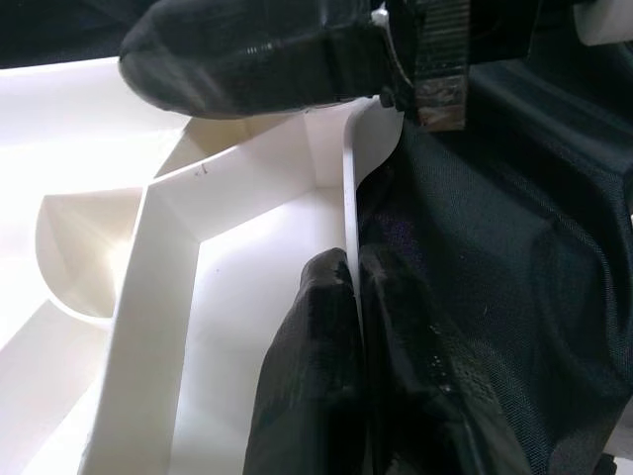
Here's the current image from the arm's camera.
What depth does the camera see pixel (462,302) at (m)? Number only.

0.121

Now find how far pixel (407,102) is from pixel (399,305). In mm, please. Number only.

36

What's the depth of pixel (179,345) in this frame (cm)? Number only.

12.5

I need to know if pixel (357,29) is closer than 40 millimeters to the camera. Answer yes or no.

No

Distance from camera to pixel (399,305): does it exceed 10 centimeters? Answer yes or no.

No

